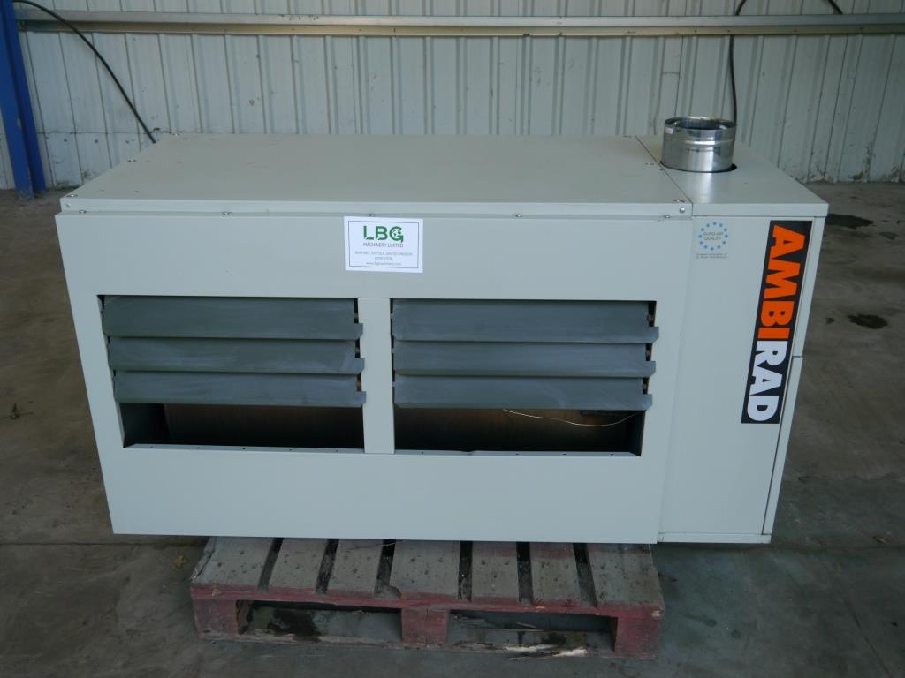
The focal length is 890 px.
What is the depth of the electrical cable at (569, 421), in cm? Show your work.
Endpoints: (503, 412), (634, 416)
Actual span ≈ 28.6 cm
Apparent span = √((634 − 503)² + (416 − 412)²) = 131 px
Depth = focal length × actual span / apparent span = 890 × 28.6 / 131 = 194.3 cm
